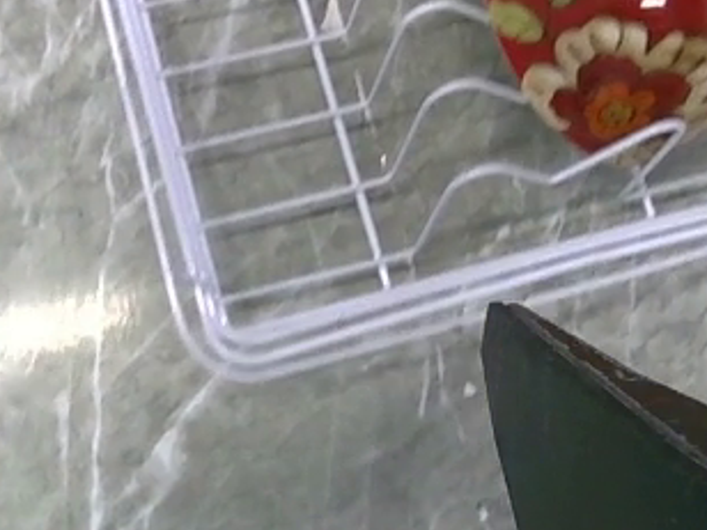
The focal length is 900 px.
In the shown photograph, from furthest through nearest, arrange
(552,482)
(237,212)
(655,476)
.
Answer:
(237,212) > (552,482) > (655,476)

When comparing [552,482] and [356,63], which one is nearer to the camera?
[552,482]

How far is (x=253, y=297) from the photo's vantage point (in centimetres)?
35.6

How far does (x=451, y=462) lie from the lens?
0.363m

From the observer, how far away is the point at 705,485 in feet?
0.266

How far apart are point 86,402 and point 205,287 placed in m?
0.063

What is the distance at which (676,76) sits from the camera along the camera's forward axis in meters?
0.288

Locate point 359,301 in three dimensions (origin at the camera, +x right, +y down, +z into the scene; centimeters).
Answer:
(0.1, 1.4, 36.3)

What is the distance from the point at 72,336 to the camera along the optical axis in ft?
1.120

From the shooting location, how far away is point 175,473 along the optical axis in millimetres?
343

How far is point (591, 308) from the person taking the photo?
15.01 inches

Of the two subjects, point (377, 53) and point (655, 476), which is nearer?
point (655, 476)

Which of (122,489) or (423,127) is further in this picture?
(423,127)

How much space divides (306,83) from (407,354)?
118 mm

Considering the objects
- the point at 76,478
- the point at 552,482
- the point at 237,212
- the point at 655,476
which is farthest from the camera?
the point at 237,212

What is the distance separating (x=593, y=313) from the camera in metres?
0.381

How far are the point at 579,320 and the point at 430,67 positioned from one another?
121 millimetres

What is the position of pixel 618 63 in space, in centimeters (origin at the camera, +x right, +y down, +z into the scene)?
(8.2, -6.4, 28.8)

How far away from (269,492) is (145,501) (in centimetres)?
4.7

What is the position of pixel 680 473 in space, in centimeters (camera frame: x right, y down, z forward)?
(2.9, 1.9, 8.5)

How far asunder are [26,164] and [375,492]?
0.188m

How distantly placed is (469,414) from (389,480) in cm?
4.1

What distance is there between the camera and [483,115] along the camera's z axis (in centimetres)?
38.3
